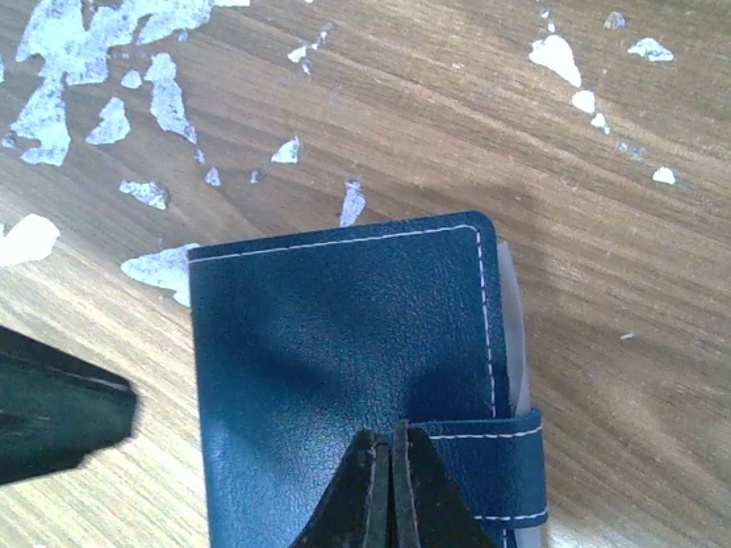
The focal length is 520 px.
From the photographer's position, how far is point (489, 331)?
0.326 ft

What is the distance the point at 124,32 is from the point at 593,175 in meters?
0.15

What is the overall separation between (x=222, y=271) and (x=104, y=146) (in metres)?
0.07

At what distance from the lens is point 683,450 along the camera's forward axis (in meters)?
0.10

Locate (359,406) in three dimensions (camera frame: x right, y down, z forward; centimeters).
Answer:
(-0.1, 2.8, 10.9)

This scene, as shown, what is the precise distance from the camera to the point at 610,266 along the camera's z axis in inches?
4.25

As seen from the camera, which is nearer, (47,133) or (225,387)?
(225,387)

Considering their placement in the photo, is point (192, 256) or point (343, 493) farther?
point (192, 256)

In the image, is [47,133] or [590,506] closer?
[590,506]

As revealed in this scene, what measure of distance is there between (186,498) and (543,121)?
0.467 ft

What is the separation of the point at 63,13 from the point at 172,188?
76 millimetres

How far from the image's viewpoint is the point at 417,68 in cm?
12.6

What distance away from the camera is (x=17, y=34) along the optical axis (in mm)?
182

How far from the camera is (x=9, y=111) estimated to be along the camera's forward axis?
0.18 metres

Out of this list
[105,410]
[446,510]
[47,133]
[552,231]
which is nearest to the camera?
[446,510]

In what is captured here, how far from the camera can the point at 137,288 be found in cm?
16.0

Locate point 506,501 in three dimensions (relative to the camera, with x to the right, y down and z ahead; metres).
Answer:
(0.027, 0.043, 0.095)

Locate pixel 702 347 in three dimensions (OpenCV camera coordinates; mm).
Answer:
(69, 15, 101)

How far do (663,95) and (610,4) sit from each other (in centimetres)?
2.3

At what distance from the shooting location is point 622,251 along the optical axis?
10.7 centimetres

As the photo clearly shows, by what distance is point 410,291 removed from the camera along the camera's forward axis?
105mm

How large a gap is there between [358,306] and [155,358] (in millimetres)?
80

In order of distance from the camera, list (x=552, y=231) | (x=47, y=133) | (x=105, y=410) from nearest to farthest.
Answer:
(x=105, y=410) → (x=552, y=231) → (x=47, y=133)
